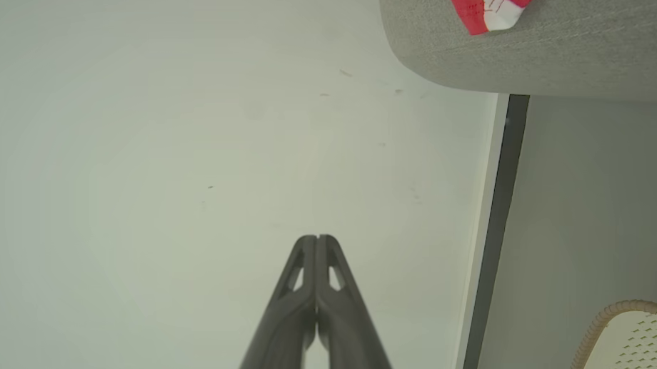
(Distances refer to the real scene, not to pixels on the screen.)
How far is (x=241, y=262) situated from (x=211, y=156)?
218 mm

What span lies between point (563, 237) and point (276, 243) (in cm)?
52.8

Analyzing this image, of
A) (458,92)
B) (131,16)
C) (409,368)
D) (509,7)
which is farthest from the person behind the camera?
(409,368)

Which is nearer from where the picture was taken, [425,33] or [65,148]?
[425,33]

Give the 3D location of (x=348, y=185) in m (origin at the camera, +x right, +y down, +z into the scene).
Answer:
(0.035, 0.001, 0.669)

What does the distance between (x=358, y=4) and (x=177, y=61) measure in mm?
301

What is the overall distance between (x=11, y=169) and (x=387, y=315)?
0.779 meters

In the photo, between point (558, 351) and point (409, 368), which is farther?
point (409, 368)

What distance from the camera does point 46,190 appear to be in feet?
1.971

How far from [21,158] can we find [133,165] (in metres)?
0.181

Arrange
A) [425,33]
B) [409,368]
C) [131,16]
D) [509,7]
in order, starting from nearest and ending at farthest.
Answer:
[509,7]
[425,33]
[131,16]
[409,368]

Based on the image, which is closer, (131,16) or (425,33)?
(425,33)

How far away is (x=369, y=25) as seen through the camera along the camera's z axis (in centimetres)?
59.6

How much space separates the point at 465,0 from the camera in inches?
9.28

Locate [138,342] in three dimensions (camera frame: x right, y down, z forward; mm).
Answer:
(-424, 346, 713)

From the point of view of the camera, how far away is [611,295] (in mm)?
492

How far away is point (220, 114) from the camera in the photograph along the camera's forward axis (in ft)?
1.991

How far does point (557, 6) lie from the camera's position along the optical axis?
0.596ft

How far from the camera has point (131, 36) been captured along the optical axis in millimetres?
558

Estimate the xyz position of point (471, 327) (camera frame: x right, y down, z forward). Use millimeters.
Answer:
(350, 348, 803)

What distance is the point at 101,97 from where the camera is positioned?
22.63 inches

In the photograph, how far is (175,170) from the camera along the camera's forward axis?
0.623m

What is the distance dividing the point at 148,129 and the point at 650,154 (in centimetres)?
74.8
